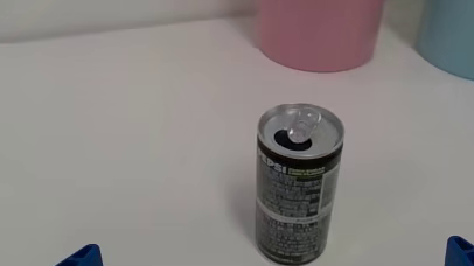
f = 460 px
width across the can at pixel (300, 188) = 5 cm.
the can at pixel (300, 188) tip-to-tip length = 11 cm.
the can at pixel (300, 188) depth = 27 cm.
